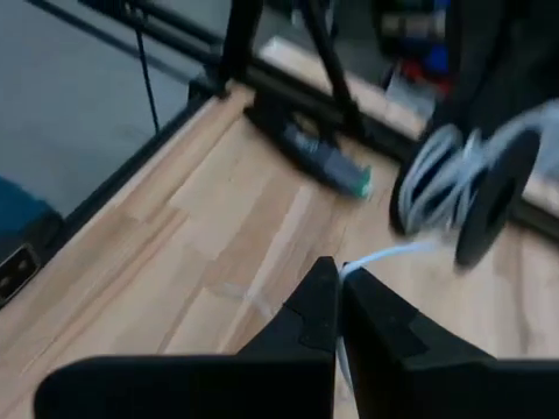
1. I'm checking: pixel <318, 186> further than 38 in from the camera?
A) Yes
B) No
B
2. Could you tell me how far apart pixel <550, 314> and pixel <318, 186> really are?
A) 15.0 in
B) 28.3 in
A
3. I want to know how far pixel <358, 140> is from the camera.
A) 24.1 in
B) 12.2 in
A
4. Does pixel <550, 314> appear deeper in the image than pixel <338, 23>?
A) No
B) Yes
A
